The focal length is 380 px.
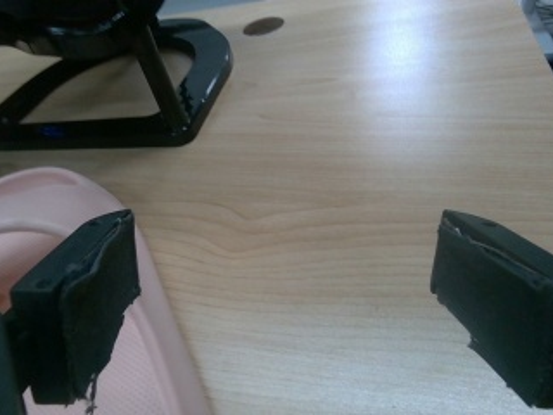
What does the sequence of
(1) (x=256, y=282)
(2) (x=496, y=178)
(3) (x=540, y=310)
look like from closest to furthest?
(3) (x=540, y=310)
(1) (x=256, y=282)
(2) (x=496, y=178)

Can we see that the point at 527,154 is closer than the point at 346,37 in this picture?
Yes

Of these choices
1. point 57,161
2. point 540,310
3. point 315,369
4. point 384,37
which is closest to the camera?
point 540,310

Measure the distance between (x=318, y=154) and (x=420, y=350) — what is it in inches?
5.62

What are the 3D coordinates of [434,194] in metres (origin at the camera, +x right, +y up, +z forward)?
(0.091, 0.008, 0.225)

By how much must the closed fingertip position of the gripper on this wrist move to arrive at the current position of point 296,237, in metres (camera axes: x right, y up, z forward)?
(0.010, -0.011, 0.107)

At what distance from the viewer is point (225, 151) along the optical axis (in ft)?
0.940

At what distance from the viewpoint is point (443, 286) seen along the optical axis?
94mm

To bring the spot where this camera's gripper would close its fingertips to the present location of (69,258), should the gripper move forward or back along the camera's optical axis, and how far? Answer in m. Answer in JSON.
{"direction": "back", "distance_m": 0.042}

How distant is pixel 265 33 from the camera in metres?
0.420

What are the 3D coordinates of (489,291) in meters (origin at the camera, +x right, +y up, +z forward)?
(0.043, -0.017, 0.078)

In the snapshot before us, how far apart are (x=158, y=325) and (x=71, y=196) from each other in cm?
8.5

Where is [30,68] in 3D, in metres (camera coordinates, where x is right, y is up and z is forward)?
(-0.340, 0.192, 0.493)

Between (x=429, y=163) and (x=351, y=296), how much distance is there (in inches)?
4.20

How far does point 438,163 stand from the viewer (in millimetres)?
241

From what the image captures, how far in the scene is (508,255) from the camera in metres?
0.076

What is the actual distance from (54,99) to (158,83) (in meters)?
0.217

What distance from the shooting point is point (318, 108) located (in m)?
0.303

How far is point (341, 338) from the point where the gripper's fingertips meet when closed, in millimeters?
89

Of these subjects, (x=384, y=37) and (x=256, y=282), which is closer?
(x=256, y=282)

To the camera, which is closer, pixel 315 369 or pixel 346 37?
pixel 315 369

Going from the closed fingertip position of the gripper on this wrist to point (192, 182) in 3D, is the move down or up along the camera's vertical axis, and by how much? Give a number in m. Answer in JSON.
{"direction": "up", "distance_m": 0.024}

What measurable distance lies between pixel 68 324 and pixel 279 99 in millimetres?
285

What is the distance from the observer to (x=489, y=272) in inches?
3.06

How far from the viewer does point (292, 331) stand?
0.598 ft

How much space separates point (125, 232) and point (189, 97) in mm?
265

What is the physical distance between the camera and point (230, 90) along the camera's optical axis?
1.137ft
